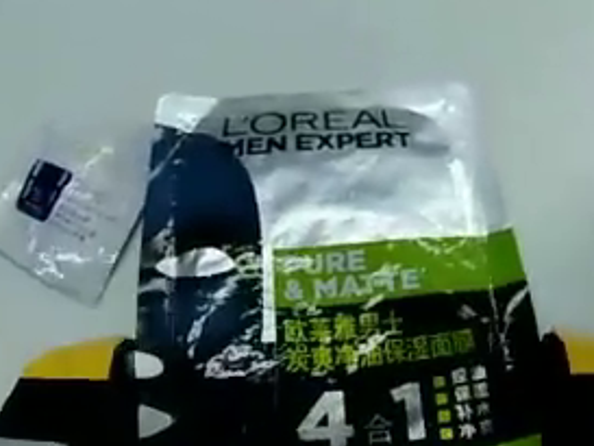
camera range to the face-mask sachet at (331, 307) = 0.128 m
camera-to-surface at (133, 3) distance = 0.202 m
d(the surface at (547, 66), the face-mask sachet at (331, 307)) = 0.136 m
